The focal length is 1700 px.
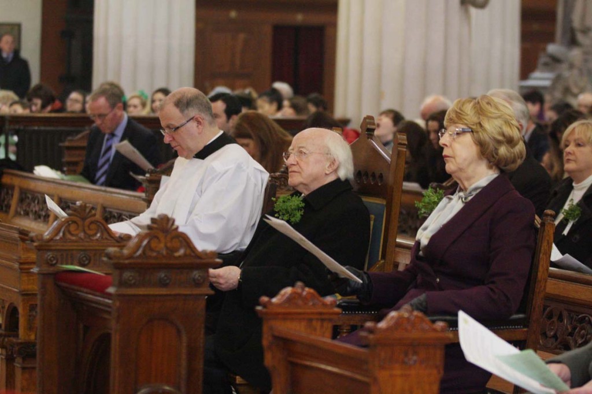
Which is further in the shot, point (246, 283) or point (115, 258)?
point (246, 283)

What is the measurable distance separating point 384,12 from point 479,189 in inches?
537

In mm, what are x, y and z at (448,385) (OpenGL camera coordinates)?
(467, -577, -5223)

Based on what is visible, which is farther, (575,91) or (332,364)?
(575,91)

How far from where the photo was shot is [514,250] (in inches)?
207

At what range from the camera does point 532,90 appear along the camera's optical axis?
19.2 m

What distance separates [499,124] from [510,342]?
71cm

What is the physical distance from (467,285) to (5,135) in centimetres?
1132

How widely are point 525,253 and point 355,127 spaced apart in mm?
14534

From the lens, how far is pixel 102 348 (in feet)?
18.2

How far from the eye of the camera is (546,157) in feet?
41.2

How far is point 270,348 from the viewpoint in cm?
439

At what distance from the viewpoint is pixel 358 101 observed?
19.9m

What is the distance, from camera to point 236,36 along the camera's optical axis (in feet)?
110

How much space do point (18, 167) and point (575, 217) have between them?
7.56m

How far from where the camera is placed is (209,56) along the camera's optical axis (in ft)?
110

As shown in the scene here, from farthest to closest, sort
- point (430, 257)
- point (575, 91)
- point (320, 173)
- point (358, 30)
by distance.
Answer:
point (575, 91), point (358, 30), point (320, 173), point (430, 257)

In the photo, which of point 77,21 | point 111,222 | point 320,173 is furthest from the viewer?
point 77,21

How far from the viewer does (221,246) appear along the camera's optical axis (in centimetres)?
724

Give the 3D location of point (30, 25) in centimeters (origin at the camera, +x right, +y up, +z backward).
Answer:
(-496, 320, -3182)

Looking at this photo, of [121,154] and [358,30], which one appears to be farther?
[358,30]

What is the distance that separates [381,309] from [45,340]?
1.20m

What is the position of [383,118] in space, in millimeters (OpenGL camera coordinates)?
(739, 666, -14367)
